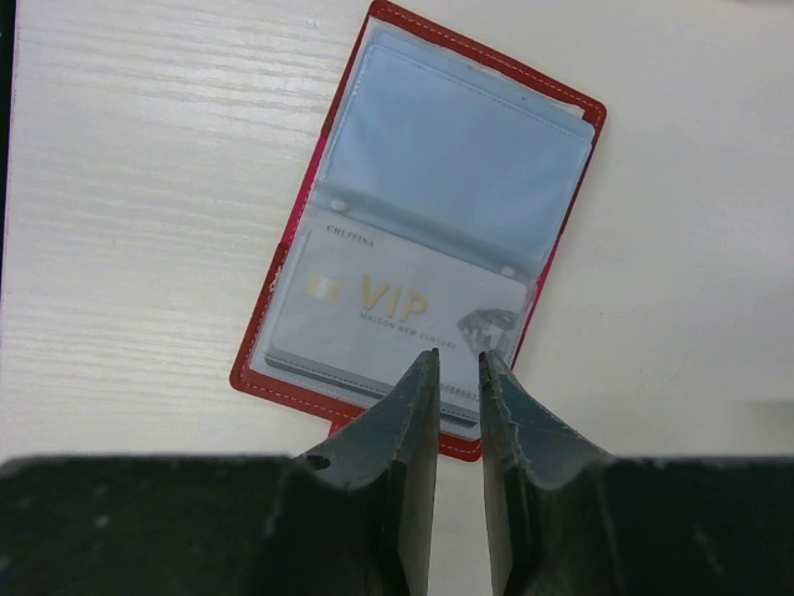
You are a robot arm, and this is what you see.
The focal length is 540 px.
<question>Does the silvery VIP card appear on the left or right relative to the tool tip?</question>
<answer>Left</answer>
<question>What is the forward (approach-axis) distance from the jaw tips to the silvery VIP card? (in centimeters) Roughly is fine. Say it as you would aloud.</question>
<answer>Five centimetres</answer>
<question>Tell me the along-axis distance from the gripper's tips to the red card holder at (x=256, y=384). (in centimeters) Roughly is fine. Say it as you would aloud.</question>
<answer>Two centimetres</answer>
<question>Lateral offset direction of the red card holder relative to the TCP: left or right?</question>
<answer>Left</answer>
